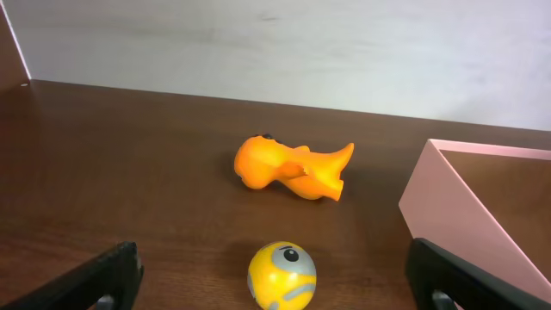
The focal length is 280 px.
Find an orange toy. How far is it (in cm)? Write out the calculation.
Pixel: (306, 170)
Endpoints: (235, 161), (340, 172)
Apparent span = sqrt((340 - 235)^2 + (172 - 161)^2) = 106 px
True span: about 12.8 cm
Distance = focal length * true span / apparent span = 280 * 12.8 / 106 = 33.8 cm
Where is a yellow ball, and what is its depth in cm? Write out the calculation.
Pixel: (281, 268)
Endpoints: (248, 275), (315, 275)
Apparent span = 315 - 248 = 67 px
True span: about 5.5 cm
Distance = focal length * true span / apparent span = 280 * 5.5 / 67 = 23.0 cm
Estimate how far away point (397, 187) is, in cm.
40.2
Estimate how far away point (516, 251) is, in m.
0.192
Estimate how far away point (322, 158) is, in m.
0.340
